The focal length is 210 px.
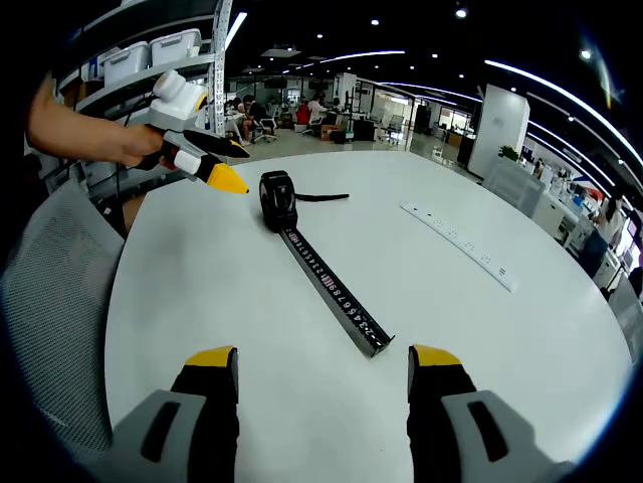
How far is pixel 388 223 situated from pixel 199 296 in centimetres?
33.1

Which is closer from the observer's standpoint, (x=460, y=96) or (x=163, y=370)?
(x=163, y=370)

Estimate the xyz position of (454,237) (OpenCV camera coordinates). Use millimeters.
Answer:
(256, -22, 365)

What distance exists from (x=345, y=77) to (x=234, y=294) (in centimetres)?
647.6

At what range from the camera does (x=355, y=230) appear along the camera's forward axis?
1.159ft

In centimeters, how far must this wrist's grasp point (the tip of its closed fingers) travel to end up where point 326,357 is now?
7.3

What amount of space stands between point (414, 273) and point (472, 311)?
0.105 metres

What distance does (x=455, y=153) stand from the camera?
4.470 m

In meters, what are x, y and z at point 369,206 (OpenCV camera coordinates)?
(0.091, -0.087, 0.427)

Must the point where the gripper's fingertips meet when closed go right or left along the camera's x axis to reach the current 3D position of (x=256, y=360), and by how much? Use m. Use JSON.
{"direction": "left", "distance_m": 0.069}

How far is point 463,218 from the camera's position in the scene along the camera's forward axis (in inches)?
17.31

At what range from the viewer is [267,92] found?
14.739ft

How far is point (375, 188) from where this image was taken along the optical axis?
0.509 meters

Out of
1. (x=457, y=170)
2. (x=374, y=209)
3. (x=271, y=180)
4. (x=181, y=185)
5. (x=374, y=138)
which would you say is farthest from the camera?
(x=374, y=138)

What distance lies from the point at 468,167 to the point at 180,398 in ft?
18.768

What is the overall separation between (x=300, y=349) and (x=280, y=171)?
266 mm

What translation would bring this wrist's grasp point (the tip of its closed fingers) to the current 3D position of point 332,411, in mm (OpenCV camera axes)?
(2, 77, 18)

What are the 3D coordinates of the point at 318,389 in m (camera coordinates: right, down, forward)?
(-0.006, 0.125, 0.159)

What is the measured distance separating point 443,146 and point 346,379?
626.4cm

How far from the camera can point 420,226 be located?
0.386m

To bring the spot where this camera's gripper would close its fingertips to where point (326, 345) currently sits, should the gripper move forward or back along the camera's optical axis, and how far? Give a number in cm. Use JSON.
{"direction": "forward", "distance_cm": 7.0}

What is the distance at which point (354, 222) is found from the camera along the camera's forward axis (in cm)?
37.5

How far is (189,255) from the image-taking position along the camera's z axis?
0.277m

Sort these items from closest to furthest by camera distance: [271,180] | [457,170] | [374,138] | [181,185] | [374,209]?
[271,180], [374,209], [181,185], [457,170], [374,138]

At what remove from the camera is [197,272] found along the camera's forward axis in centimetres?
25.4

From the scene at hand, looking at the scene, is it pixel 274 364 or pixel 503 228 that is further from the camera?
pixel 503 228

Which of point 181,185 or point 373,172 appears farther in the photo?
point 373,172
